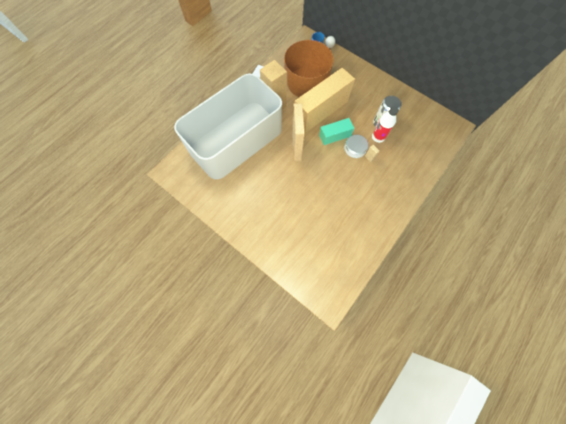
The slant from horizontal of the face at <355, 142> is 0°.
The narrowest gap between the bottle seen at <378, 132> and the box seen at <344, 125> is 8.3 cm.
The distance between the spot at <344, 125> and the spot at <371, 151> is 14.2 cm.
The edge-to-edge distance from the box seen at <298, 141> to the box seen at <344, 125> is 7.7 cm.
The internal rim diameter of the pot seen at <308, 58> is 18.3 cm.
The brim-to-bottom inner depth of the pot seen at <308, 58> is 12.1 cm.
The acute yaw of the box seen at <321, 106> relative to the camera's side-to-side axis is 40°.
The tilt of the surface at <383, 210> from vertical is 90°.
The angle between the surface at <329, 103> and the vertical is 1°.
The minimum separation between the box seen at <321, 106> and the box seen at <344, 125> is 4.2 cm.
